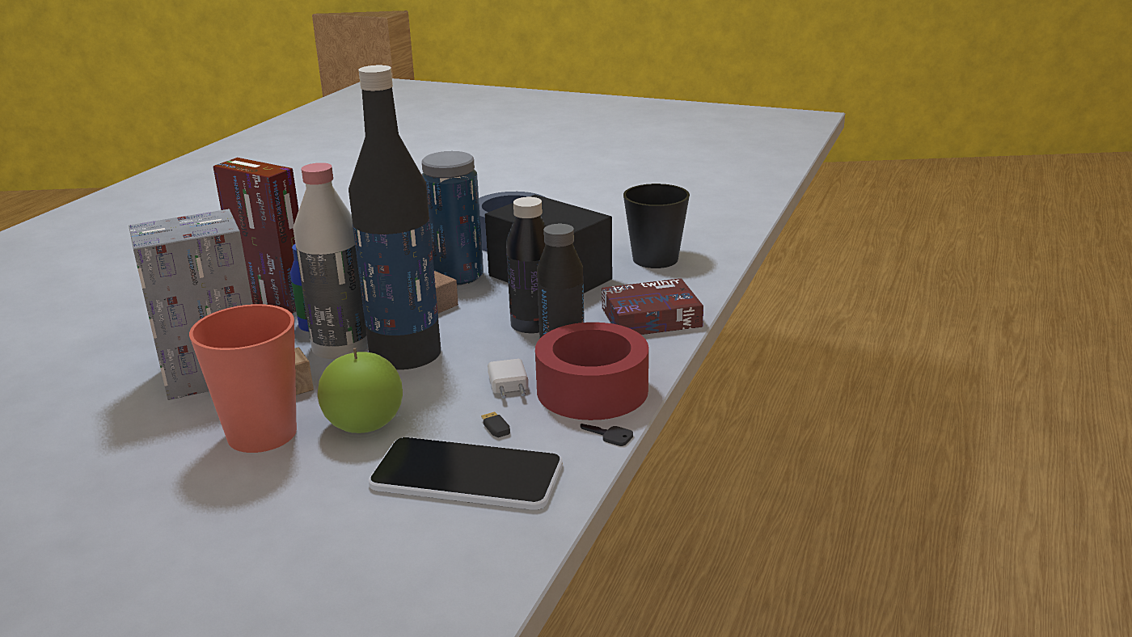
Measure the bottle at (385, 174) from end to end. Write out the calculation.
Real span ≈ 30.6 cm
Edge pixels: (372, 65), (409, 368)
Span in the image = √((409 − 372)² + (368 − 65)²) = 305 px
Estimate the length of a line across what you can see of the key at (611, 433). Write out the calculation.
Real span ≈ 5.0 cm
Edge pixels: (580, 425), (630, 439)
Span in the image = √((630 − 580)² + (439 − 425)²) = 52 px
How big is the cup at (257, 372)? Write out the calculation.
Real span ≈ 13.4 cm
Edge pixels: (234, 307), (283, 443)
Span in the image = √((283 − 234)² + (443 − 307)²) = 145 px
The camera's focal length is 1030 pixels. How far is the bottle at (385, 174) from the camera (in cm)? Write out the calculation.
Distance from the camera = focal length × real span / span in the image = 1030 × 30.6 / 305 = 103.3 cm
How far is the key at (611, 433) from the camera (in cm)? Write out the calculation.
Distance from the camera = focal length × real span / span in the image = 1030 × 5.0 / 52 = 99.0 cm
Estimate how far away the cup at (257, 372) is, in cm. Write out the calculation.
Distance from the camera = focal length × real span / span in the image = 1030 × 13.4 / 145 = 95.2 cm
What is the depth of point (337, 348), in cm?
107.7
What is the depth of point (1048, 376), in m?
2.42
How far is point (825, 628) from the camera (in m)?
1.70
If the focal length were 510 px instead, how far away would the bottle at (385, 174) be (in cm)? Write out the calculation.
Distance from the camera = focal length × real span / span in the image = 510 × 30.6 / 305 = 51.2 cm
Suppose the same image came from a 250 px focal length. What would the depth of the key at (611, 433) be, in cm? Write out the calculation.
Distance from the camera = focal length × real span / span in the image = 250 × 5.0 / 52 = 24.0 cm
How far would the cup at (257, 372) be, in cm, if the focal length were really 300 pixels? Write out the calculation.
Distance from the camera = focal length × real span / span in the image = 300 × 13.4 / 145 = 27.7 cm
